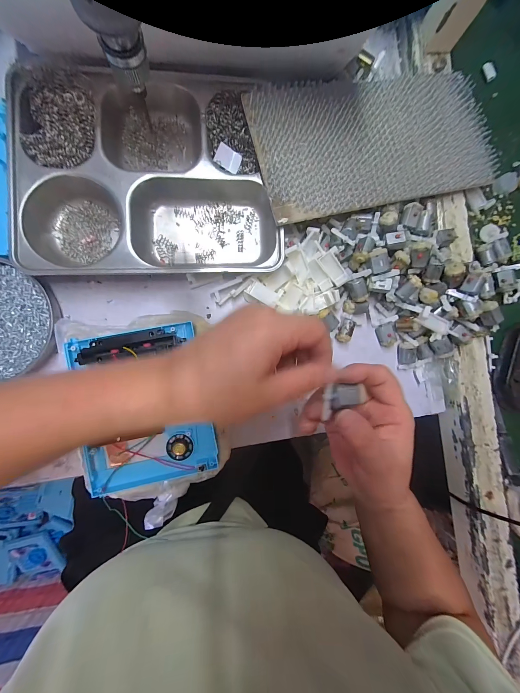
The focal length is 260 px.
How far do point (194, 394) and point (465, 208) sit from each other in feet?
1.373

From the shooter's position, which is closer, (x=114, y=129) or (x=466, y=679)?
(x=466, y=679)

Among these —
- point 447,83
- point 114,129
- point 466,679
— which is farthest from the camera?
point 447,83

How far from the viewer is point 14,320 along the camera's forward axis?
0.287 m

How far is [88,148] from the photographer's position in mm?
278

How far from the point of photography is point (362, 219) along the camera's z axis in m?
0.308

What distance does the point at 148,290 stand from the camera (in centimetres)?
31.8

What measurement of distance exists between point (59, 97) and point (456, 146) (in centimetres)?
44.8

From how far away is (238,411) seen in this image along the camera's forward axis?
0.165 m

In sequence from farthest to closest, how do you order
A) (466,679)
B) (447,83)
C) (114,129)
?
(447,83)
(114,129)
(466,679)

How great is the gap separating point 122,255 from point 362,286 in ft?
0.893

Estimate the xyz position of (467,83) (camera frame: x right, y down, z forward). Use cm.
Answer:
(26.2, -33.2, 32.8)

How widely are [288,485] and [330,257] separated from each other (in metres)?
0.431

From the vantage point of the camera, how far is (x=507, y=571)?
346mm

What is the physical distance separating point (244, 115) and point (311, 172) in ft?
0.322

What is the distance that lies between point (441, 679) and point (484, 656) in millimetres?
43

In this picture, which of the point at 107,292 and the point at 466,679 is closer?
the point at 466,679

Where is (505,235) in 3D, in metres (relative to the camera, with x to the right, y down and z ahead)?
(0.326, -0.148, 0.346)

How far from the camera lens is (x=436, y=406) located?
0.350m

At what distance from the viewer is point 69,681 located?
6.06 inches

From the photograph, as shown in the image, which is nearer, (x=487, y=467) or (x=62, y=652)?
(x=62, y=652)

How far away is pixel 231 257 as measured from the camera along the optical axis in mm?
321

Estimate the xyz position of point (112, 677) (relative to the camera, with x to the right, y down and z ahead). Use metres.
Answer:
(-0.087, 0.197, 0.155)
